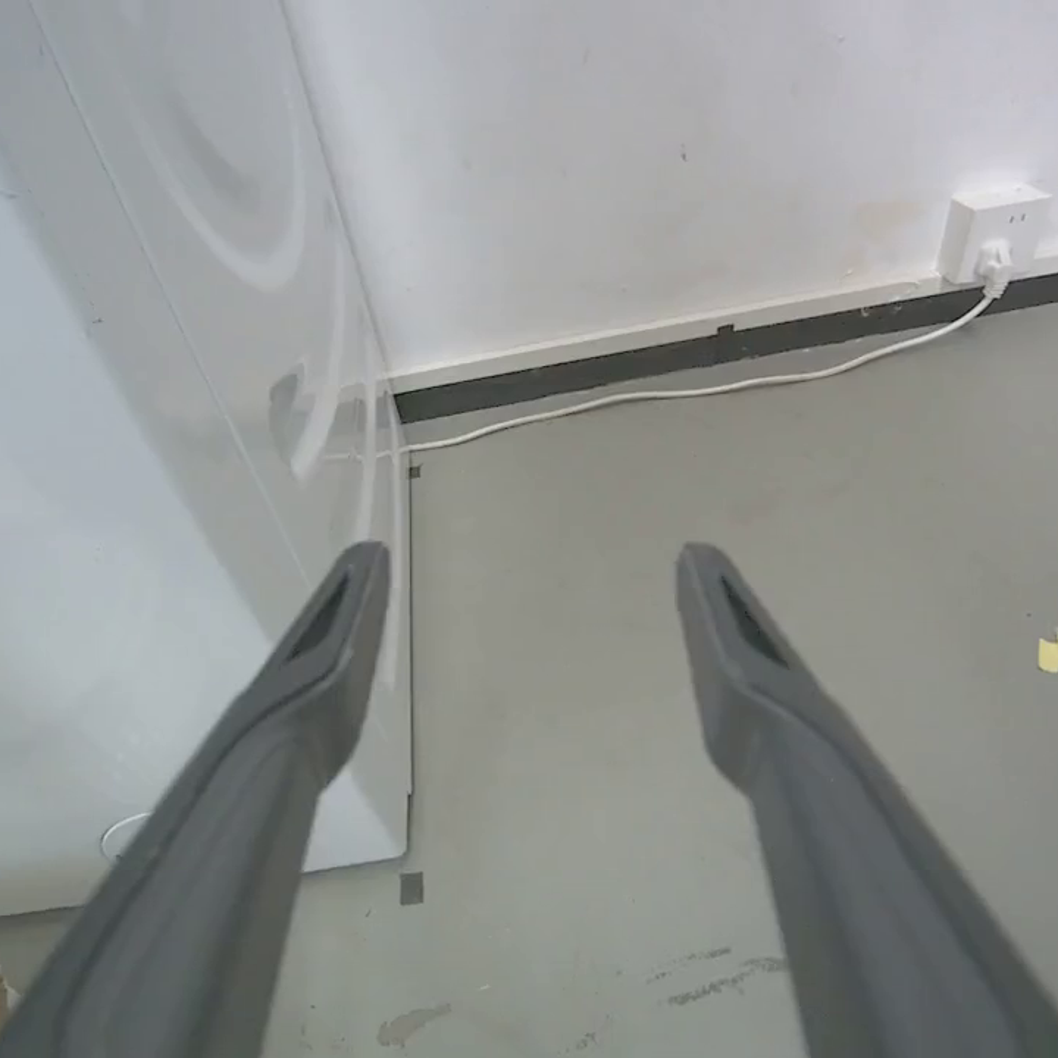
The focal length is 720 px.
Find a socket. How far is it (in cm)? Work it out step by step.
Location: (1002, 210)
Endpoints: (945, 233), (1042, 233)
Apparent size = 1042 - 945 = 97 px
Real size ~ 10.4 cm
Distance from the camera = focal length * real size / apparent size = 720 * 10.4 / 97 = 77.2 cm
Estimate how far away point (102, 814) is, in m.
0.40
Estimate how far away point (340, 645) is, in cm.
8.7
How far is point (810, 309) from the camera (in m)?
0.81
